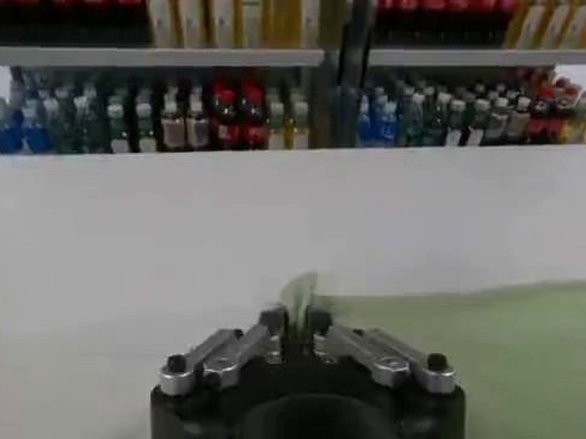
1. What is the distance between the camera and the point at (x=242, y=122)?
Approximately 1107 mm.
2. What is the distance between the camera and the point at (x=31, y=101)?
Approximately 987 mm.
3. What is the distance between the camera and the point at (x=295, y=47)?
Approximately 1028 mm.
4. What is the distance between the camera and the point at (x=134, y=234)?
Approximately 276 mm.
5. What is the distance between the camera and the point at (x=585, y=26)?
Approximately 1166 mm.
